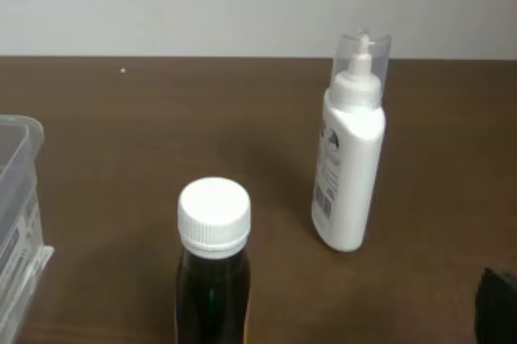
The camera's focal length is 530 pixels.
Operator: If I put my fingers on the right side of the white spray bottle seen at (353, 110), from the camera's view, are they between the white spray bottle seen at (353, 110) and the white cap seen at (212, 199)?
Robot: No
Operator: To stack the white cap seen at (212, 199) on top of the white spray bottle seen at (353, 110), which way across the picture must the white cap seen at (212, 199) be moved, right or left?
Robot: Right
